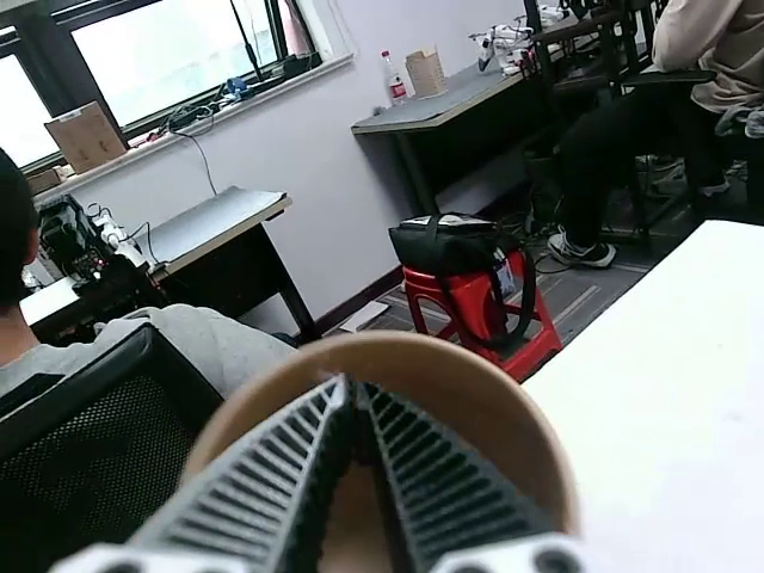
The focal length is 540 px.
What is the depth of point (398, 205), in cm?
248.3
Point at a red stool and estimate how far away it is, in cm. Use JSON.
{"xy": [481, 315], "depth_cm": 142.4}
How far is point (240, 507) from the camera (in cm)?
8.5
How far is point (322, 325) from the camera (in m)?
2.36
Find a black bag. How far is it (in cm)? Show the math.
Position in the image: (438, 245)
Opposite edges: (428, 216), (527, 326)
Size in the image = sqrt((527 - 428)^2 + (326 - 216)^2) = 148 px
Physical size ≈ 39.7 cm
Depth = focal length * physical size / size in the image = 540 * 39.7 / 148 = 144.9 cm
